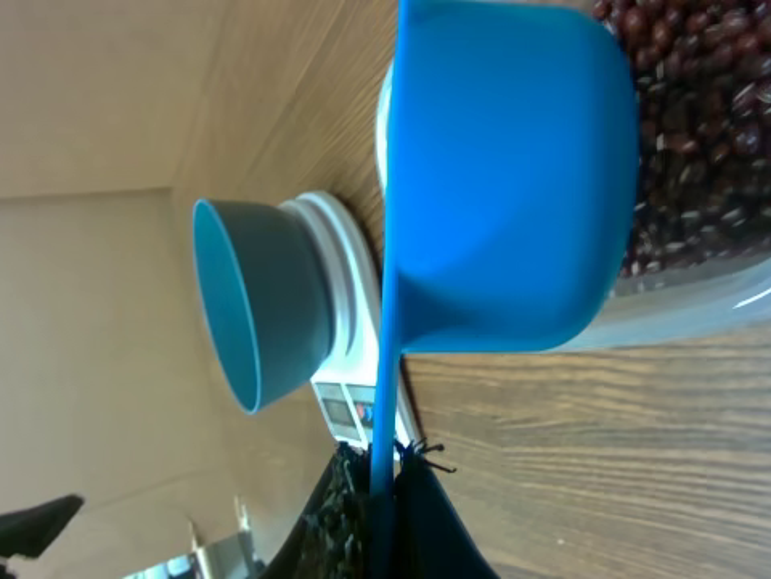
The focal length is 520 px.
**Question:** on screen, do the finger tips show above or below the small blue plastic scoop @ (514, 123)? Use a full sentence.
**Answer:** In the image, the finger tips are below the small blue plastic scoop @ (514, 123).

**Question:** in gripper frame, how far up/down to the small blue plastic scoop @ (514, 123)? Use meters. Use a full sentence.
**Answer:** For the arm to point straight at the small blue plastic scoop @ (514, 123), its up/down shift in gripper coordinates is 0.058 meters up.

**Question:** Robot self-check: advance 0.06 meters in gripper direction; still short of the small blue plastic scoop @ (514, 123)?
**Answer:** No

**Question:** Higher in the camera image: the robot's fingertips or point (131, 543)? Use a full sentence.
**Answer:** In the camera image, the robot's fingertips appear higher than point (131, 543).

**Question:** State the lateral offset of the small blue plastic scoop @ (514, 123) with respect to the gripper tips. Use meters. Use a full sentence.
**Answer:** The sideways correction needed to align the end effector with the small blue plastic scoop @ (514, 123) is 0.023 meters to the right.

